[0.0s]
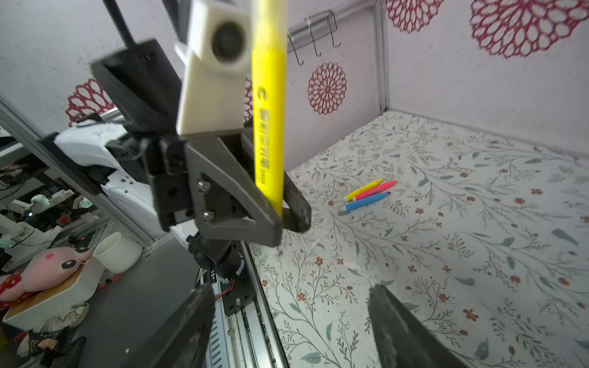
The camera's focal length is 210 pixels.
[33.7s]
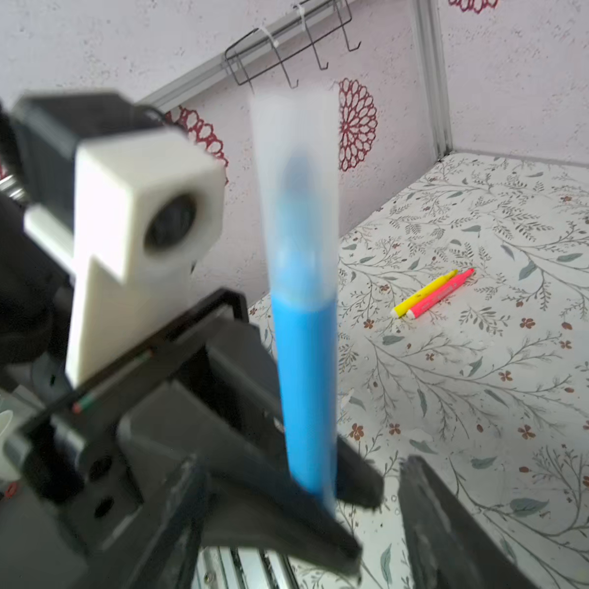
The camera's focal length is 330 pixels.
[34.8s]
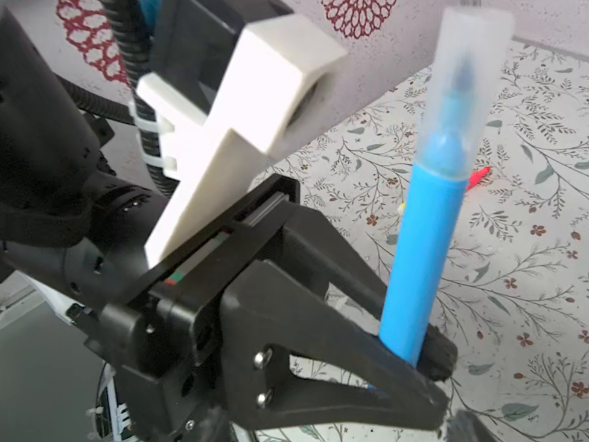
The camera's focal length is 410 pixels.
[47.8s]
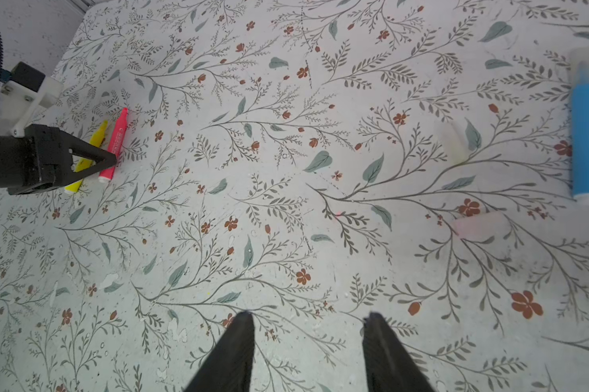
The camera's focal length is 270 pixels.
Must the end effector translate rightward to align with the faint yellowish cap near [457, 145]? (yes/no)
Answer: yes
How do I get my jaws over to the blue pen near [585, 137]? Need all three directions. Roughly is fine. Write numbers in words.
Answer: right by nine inches / up by one inch / forward by five inches
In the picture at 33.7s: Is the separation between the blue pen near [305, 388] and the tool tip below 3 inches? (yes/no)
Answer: yes
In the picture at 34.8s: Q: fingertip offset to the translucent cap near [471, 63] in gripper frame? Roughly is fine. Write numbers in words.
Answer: right by one inch / up by three inches / forward by one inch
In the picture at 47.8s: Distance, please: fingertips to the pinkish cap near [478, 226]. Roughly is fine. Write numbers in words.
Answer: eight inches
